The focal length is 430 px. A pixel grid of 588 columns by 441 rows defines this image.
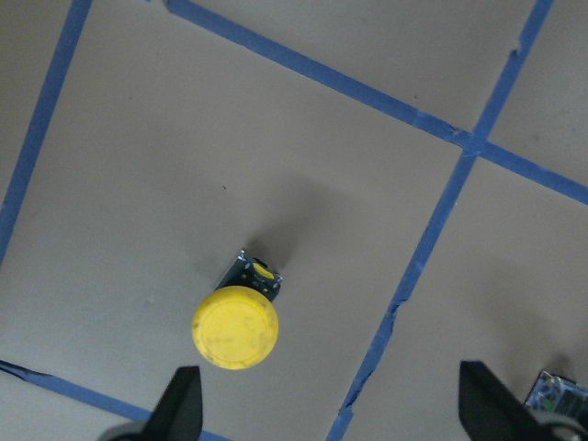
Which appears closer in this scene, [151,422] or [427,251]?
[151,422]

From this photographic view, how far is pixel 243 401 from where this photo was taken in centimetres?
27.8

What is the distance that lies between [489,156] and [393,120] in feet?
0.206

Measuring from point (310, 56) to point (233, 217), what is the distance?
105 millimetres

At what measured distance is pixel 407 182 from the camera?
0.853ft

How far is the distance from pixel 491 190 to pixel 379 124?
80 millimetres

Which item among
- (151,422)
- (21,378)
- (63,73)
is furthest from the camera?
(21,378)

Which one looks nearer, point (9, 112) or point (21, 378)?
point (9, 112)

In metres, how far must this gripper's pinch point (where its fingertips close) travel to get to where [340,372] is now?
0.123

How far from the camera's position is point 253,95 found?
0.820ft

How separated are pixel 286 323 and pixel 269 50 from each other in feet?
0.544

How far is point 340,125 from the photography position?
0.254 metres

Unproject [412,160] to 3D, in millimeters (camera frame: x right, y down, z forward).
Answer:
(71, -37, 258)

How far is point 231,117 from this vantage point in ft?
0.826

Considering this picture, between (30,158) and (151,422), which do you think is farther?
(30,158)

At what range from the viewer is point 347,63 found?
0.816ft

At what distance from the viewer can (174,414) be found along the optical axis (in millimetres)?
115

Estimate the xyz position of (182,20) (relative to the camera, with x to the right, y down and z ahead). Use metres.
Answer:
(-0.064, -0.115, 0.243)

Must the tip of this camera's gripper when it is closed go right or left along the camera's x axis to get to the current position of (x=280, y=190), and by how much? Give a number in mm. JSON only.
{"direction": "left", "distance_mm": 21}

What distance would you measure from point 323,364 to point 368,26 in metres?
0.208

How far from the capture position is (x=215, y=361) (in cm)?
21.7

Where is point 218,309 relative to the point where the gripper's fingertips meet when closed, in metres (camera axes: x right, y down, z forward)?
(-0.051, -0.014, 0.055)

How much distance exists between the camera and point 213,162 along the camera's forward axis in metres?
0.256

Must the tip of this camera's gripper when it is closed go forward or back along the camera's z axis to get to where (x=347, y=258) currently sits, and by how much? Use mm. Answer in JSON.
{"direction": "forward", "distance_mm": 106}

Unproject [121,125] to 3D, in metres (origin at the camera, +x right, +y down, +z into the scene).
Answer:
(-0.102, -0.057, 0.251)

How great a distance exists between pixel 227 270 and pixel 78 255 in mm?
92

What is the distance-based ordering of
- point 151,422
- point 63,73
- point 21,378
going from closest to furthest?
1. point 151,422
2. point 63,73
3. point 21,378
